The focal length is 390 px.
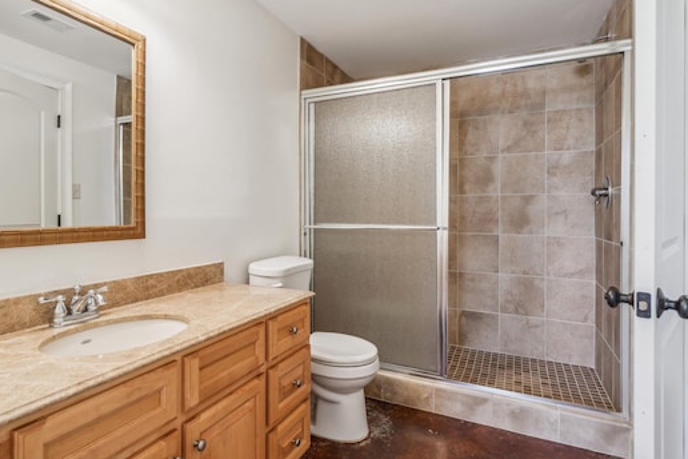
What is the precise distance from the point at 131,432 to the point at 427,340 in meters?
1.77

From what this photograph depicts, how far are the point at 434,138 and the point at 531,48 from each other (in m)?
1.33

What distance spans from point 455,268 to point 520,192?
762 millimetres

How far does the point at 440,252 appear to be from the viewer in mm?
2288

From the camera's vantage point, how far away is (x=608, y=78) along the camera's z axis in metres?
2.31

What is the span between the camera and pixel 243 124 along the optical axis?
6.86 ft

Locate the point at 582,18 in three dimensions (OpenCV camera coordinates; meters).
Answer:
(1.45, -1.30, 2.42)

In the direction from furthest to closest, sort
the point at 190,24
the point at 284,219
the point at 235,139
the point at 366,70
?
the point at 366,70 → the point at 284,219 → the point at 235,139 → the point at 190,24

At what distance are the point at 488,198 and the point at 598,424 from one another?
1.59 m

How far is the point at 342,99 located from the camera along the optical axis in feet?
8.25

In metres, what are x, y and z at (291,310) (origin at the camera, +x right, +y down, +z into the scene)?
(-0.21, 0.32, 1.54)

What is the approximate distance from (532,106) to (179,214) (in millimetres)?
2582

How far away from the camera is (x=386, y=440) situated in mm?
2031

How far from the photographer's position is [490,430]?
85.4 inches

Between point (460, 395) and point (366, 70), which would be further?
point (366, 70)

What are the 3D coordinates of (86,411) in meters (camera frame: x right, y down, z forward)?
(-0.55, 0.38, 0.80)

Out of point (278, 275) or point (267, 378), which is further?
point (278, 275)

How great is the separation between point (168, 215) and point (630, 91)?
2.22 m

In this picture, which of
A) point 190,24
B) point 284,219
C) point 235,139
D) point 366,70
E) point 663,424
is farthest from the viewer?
point 366,70

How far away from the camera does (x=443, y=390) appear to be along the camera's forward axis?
2.29m

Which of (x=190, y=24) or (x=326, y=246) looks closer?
(x=190, y=24)

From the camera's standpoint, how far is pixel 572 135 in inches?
110

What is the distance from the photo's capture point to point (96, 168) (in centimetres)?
135
